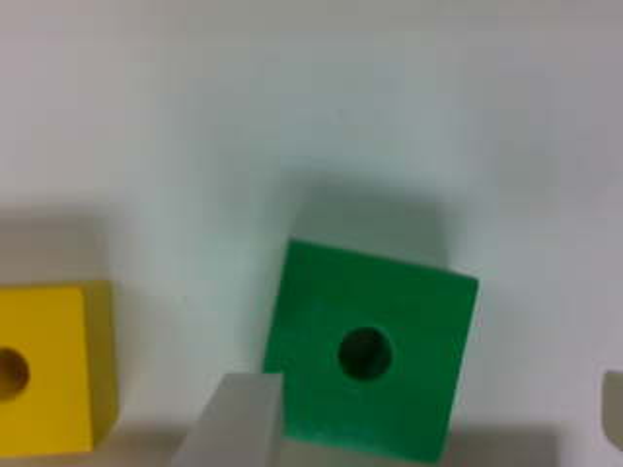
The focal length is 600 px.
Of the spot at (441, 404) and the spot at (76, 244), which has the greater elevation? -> The spot at (441, 404)
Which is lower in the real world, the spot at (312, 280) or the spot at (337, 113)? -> The spot at (337, 113)
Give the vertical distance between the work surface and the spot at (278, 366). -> About 0.028 meters
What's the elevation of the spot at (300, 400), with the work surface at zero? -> About 0.029 meters
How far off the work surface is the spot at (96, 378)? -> About 0.021 meters
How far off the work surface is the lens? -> About 0.209 meters
